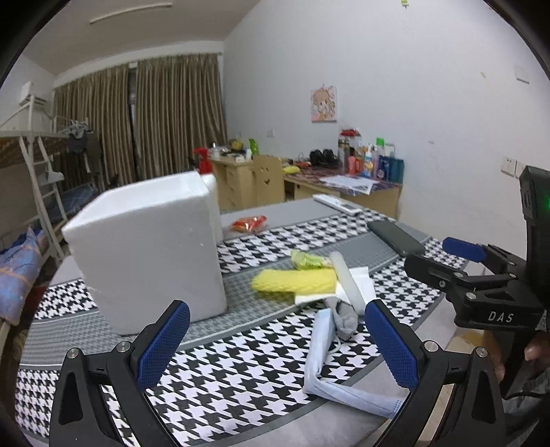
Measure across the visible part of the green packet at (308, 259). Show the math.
Real span ≈ 5.9 cm
Opposite edges: (290, 259), (329, 259)
Span in pixels = 329 - 290 = 39 px
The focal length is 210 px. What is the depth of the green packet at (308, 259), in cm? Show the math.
Depth = focal length · real span / span in pixels = 210 · 5.9 / 39 = 31.8 cm
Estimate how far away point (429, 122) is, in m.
0.808
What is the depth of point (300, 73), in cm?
148.9
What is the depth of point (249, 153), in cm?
191.5
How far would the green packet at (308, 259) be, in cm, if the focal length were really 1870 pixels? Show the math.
Depth = focal length · real span / span in pixels = 1870 · 5.9 / 39 = 282.9 cm
